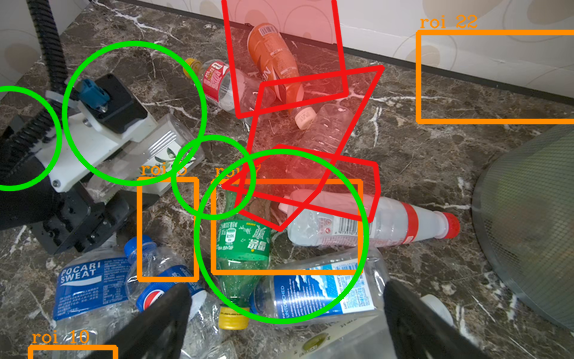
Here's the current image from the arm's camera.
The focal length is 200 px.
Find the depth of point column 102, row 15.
443mm from the camera.
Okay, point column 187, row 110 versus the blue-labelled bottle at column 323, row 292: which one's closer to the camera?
That would be the blue-labelled bottle at column 323, row 292.
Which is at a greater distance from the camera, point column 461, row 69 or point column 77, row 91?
Point column 461, row 69.
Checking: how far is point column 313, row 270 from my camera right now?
I'd say 200mm.
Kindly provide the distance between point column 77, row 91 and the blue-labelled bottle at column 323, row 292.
About 261mm.
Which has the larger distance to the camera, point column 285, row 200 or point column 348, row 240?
Point column 285, row 200, it's more distant.
